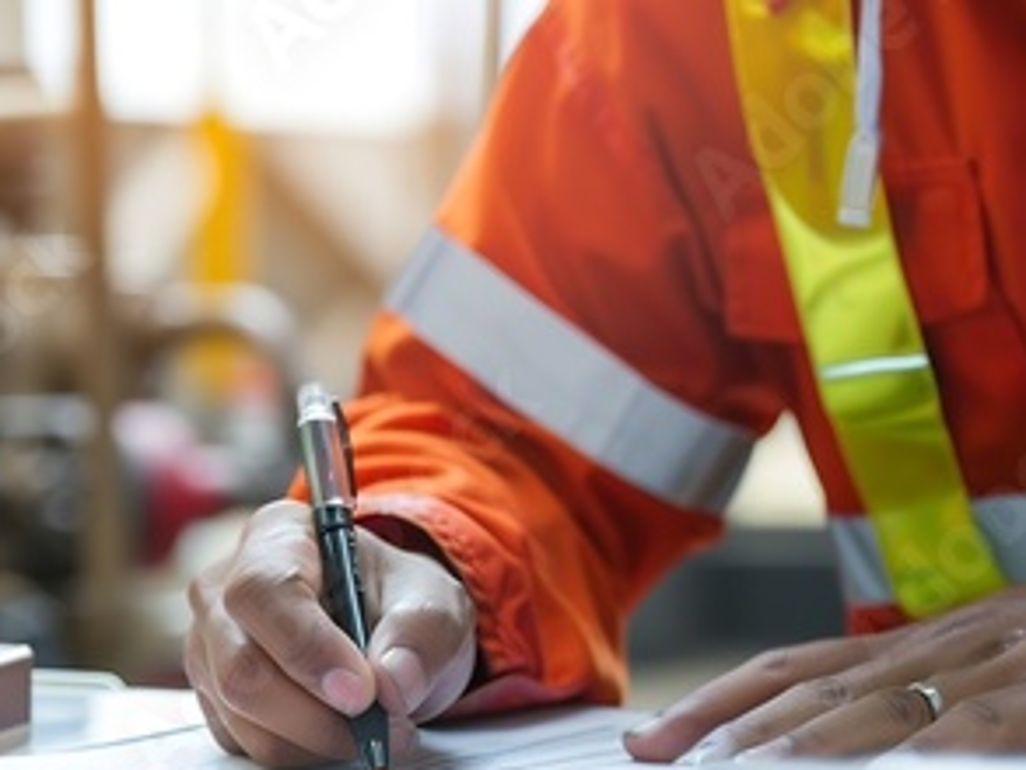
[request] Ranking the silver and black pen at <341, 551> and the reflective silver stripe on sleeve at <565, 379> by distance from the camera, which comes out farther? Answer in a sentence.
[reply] Between the silver and black pen at <341, 551> and the reflective silver stripe on sleeve at <565, 379>, the more distant from the lens is the reflective silver stripe on sleeve.
